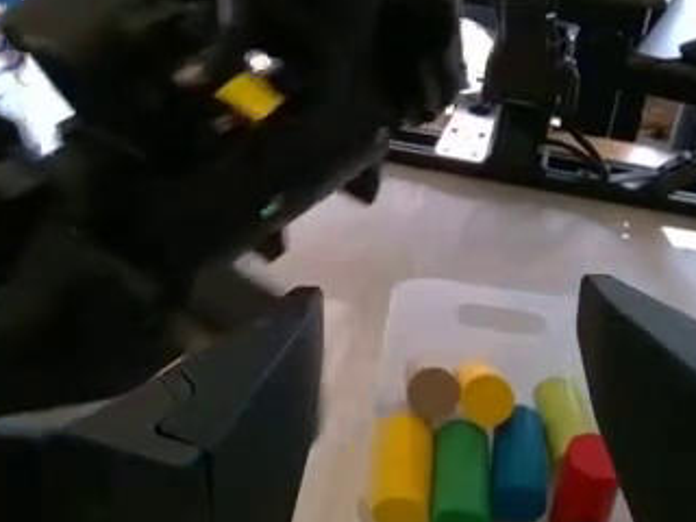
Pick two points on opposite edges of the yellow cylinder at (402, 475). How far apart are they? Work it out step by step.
True size: about 3.1 cm
Endpoints: (372, 473), (431, 477)
Size in pixels = sqrt((431 - 372)^2 + (477 - 473)^2) = 59 px
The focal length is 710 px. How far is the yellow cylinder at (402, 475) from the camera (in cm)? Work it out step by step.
Distance from the camera = focal length * true size / size in pixels = 710 * 3.1 / 59 = 37.3 cm
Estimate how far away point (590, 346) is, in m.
0.10
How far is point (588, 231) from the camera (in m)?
0.67
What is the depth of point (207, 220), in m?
0.21
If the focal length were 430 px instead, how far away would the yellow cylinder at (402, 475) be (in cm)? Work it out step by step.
Distance from the camera = focal length * true size / size in pixels = 430 * 3.1 / 59 = 22.6 cm
